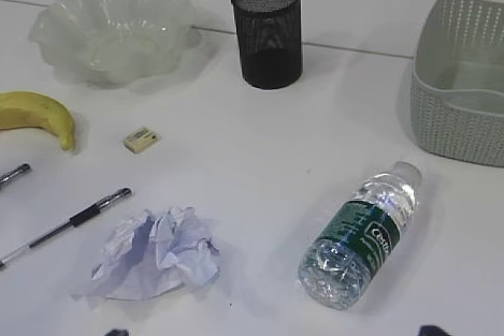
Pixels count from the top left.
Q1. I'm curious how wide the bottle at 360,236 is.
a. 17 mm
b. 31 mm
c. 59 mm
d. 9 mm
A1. c. 59 mm

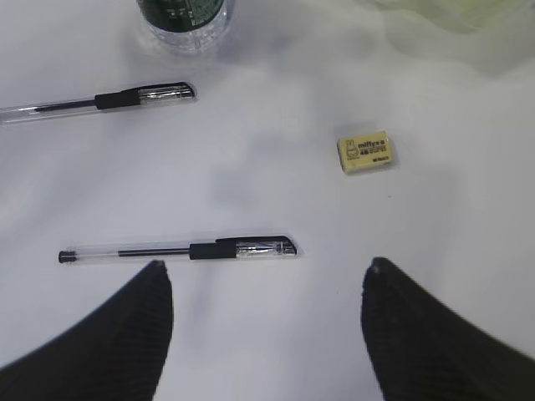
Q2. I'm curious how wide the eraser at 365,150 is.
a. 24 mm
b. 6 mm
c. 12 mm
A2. a. 24 mm

